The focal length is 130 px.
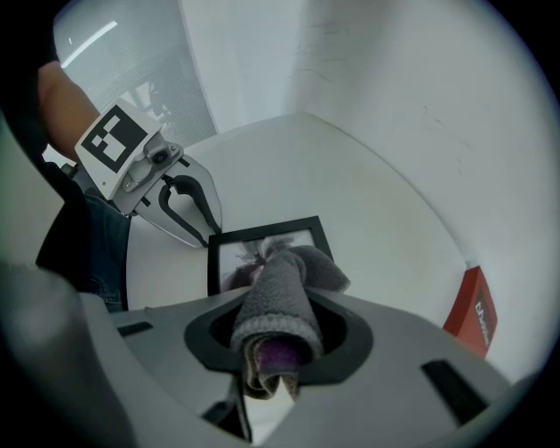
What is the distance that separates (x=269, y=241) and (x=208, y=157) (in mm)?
273

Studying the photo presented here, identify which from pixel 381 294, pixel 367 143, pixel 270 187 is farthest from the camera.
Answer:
pixel 367 143

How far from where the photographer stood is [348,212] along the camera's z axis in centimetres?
19.1

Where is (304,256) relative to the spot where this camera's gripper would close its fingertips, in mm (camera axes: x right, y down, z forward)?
(32, -15, 32)

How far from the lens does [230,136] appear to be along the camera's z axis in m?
0.333

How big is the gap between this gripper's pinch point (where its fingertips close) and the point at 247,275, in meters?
0.056

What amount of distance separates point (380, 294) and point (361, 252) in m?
0.061

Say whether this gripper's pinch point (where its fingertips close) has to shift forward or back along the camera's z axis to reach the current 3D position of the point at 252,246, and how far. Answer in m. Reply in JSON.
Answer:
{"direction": "forward", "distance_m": 0.061}

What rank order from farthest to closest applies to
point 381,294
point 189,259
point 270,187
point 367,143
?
point 367,143, point 270,187, point 189,259, point 381,294

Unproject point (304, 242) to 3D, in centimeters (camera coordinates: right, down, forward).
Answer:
(3.1, 2.7, 16.6)

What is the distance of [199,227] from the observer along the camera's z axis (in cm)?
19.0

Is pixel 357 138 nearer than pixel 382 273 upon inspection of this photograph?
No

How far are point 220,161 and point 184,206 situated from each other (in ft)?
0.430

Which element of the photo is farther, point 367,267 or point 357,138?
point 357,138

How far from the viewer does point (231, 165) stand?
260 mm

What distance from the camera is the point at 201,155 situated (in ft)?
0.977

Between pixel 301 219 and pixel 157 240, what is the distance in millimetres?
246

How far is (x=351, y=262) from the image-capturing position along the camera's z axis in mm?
156

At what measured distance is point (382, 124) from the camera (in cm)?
21.2

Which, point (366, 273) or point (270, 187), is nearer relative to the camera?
point (366, 273)

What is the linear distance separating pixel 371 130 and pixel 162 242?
1.631 feet

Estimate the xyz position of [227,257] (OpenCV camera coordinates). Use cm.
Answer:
(-6.9, 4.7, 16.1)

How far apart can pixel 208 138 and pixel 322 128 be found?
35.1 cm

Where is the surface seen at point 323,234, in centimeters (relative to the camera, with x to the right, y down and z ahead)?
(5.5, 1.6, 16.6)

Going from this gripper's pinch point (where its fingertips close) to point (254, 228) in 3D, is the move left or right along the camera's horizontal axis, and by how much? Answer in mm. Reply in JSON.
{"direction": "left", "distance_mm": 29}

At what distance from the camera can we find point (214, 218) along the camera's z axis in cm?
16.8

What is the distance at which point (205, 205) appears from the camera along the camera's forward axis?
0.163m
